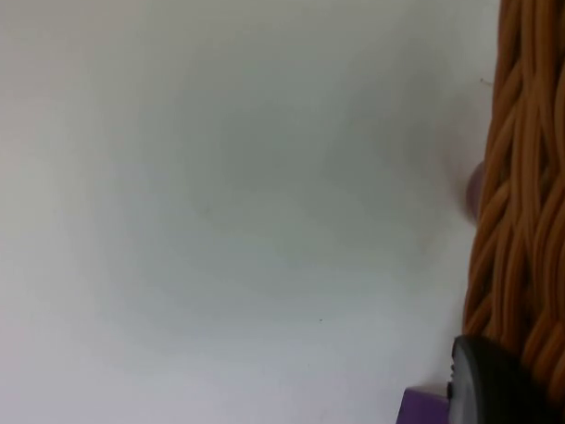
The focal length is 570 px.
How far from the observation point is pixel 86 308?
0.30 meters

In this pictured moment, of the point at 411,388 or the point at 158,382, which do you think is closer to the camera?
the point at 158,382

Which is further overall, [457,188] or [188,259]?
[457,188]

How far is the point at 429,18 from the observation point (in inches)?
14.94

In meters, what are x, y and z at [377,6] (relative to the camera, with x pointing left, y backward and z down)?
(-0.061, -0.365, -0.131)

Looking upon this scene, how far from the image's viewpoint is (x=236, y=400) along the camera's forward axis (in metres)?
0.34

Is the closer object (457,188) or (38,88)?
(38,88)

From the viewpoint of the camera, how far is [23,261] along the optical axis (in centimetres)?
29.4

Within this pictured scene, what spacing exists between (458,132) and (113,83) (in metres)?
0.23

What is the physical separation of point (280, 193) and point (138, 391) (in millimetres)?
138

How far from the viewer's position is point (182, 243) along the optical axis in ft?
1.06

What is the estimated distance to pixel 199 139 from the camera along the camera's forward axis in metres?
0.33

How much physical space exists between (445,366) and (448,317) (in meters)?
0.03

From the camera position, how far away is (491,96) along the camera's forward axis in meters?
0.40

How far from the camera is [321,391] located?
358 millimetres

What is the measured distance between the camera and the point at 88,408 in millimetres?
307

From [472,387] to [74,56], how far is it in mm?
263

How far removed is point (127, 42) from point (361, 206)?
17.0 cm

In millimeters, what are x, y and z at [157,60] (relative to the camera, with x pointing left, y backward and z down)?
(68, -316, -83)

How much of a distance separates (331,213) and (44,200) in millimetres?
164

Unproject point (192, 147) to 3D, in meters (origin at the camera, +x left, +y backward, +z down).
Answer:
(0.051, -0.324, -0.037)
